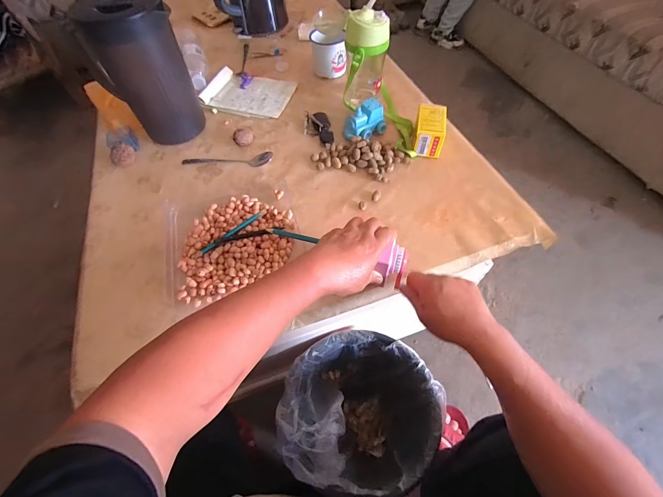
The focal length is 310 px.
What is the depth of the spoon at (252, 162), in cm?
58.6
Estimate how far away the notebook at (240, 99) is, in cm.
70.5
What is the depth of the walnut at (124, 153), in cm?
58.5
